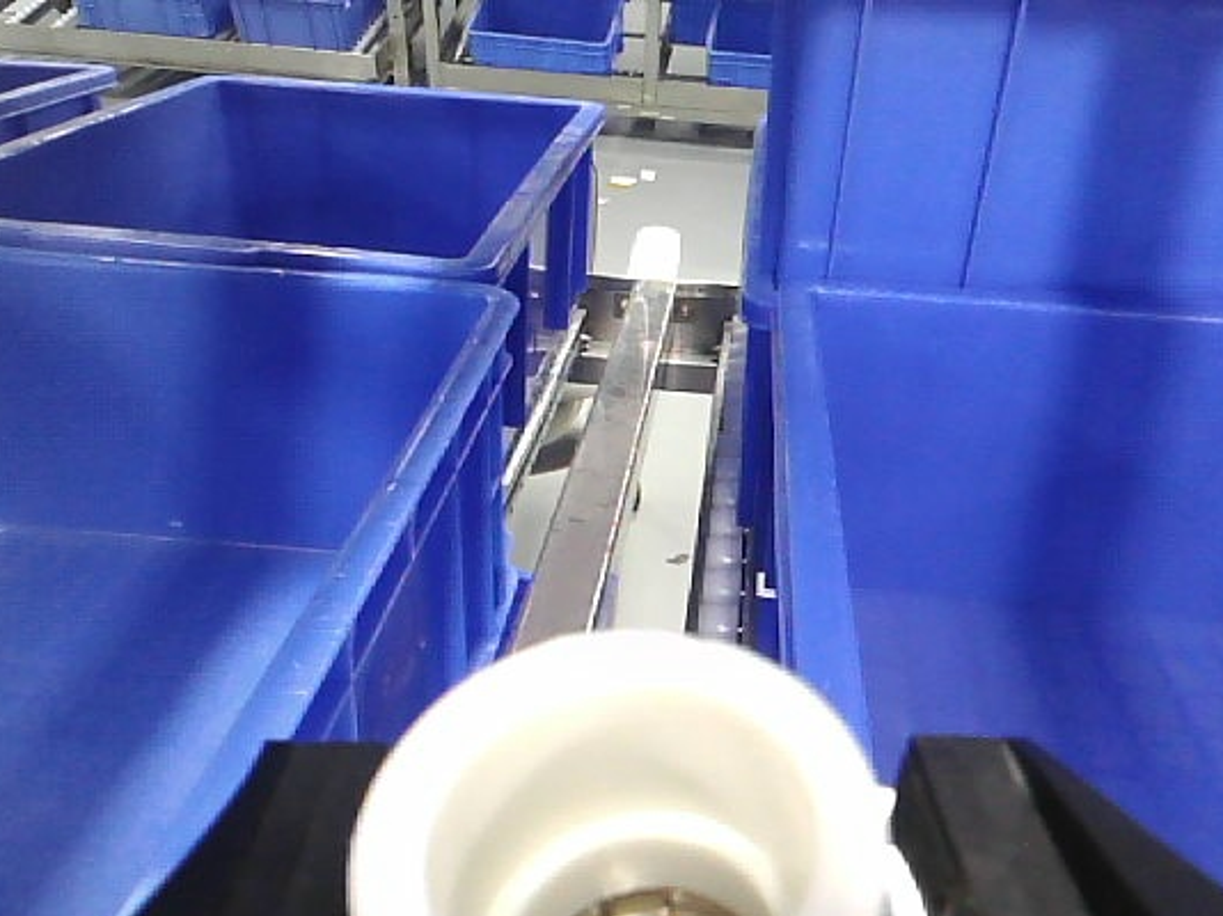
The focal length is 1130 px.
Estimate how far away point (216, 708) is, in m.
0.514
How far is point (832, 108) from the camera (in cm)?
52.2
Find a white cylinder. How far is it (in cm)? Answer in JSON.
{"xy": [605, 766], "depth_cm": 10.8}
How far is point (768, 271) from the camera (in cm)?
57.6
